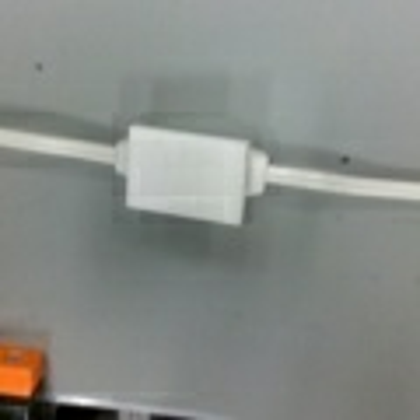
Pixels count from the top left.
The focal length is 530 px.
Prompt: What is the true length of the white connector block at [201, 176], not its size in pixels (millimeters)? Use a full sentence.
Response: The true length of the white connector block at [201, 176], not its pixel size, is 46 mm.

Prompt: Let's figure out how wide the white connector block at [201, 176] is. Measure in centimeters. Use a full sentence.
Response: The real-world width of the white connector block at [201, 176] is close to 3 cm.

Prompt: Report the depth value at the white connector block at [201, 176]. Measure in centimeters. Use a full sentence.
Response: From the viewpoint of this photo, the white connector block at [201, 176] is 19 cm away.

